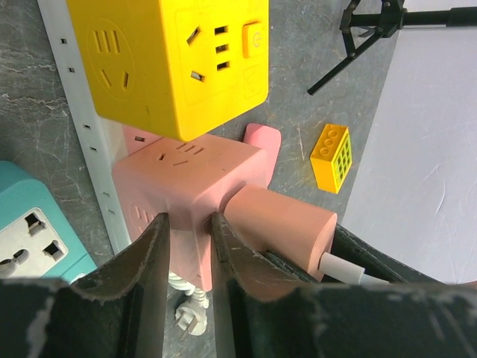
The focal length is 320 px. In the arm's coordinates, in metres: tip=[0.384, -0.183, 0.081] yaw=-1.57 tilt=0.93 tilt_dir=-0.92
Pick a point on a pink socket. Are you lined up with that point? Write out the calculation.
Pink socket: at (191, 175)
Spot straight below the gripper: (145, 201)
Gap right in the picture ≈ 0.007 m
Gap up in the picture ≈ 0.020 m
Picture right, in the arm's axes = (cos(yaw), sin(yaw)) = (cos(-1.57), sin(-1.57)) = (0.001, -1.000)
Picture up, in the arm's axes = (-sin(yaw), cos(yaw)) = (1.000, 0.001)
Move = gap right × picture right + gap up × picture up = 0.007 × (0.001, -1.000) + 0.020 × (1.000, 0.001) = (0.020, -0.007) m
New position = tip + move = (0.384, -0.183) + (0.020, -0.007) = (0.404, -0.190) m
Distance to move = √(0.020² + (-0.007)²) = 0.021 m
Lined up (within 0.02 m)? 0.021 ≥ 0.02, so no
